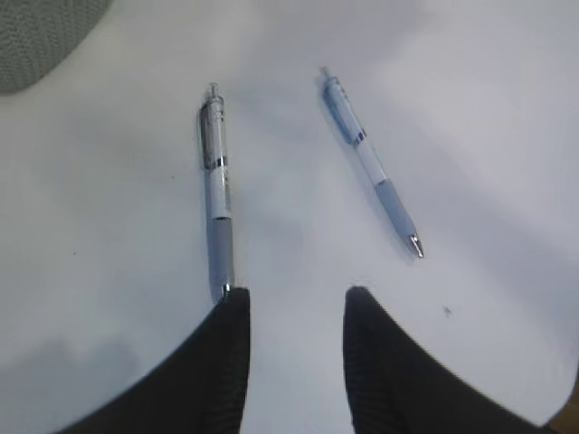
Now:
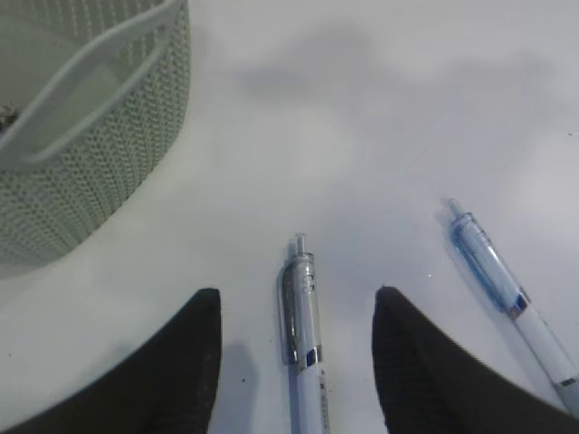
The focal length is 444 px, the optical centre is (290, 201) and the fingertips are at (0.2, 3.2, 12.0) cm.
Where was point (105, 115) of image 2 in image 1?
out of view
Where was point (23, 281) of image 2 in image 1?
out of view
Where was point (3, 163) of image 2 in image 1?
out of view
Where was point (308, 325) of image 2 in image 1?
[217, 142]
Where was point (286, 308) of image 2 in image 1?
[203, 134]
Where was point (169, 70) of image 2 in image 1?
out of view
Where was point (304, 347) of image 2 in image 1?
[215, 156]
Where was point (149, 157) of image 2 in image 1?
[84, 22]
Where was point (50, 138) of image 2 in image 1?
out of view
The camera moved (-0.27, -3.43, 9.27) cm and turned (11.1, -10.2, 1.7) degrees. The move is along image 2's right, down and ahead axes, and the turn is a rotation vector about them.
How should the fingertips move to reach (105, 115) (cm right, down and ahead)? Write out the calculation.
Match in image 1: out of view, so can't triangulate
Depth ≈ 16.0 cm
Right of the camera = (x − centre x) × depth ÷ focal length = (105 − 290) × 16.0 ÷ 444 = -6.7 cm
Down from the camera = (y − centre y) × depth ÷ focal length = (115 − 201) × 16.0 ÷ 444 = -3.1 cm
Offset = (right, down, depth) − fingertips = (-6.7, -3.1, 16.0) − (0.2, 3.2, 12.0) = (-6.9, -6.3, 4.0) cm
Is that point where the fingertips would close? no
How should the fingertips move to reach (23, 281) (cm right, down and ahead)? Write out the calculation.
Match in image 1: out of view, so can't triangulate
Depth ≈ 20.3 cm
Right of the camera ≈ -12.0 cm
Down from the camera ≈ 3.6 cm
Offset = (right, down, depth) − fingertips = (-12.0, 3.6, 20.3) − (0.2, 3.2, 12.0) = (-12.2, 0.4, 8.3) cm
Is that point where the fingertips would close? no
